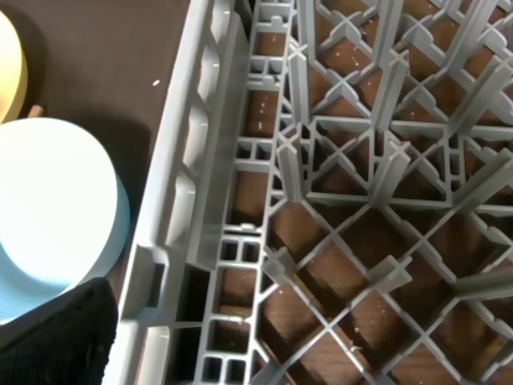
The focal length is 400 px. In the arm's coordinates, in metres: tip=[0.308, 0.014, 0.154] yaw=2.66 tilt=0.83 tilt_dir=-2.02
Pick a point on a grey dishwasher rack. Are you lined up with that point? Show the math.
Grey dishwasher rack: at (409, 129)
Where the gripper would land if lowered vertically: (316, 326)
Offset right in the picture: about 0.064 m
Offset up in the picture: about 0.126 m
Picture right, in the arm's axes = (cos(yaw), sin(yaw)) = (cos(2.66), sin(2.66)) = (-0.886, 0.463)
Picture up, in the arm's axes = (-sin(yaw), cos(yaw)) = (-0.463, -0.886)
Move = offset right * picture right + offset up * picture up = 0.064 * (-0.886, 0.463) + 0.126 * (-0.463, -0.886) = (-0.115, -0.082) m
Goal = tip + move = (0.308, 0.014) + (-0.115, -0.082) = (0.193, -0.068) m
Distance to move = sqrt((-0.115)^2 + (-0.082)^2) = 0.141 m
Lined up (within 0.02 m)? 0.141 >= 0.02, so no
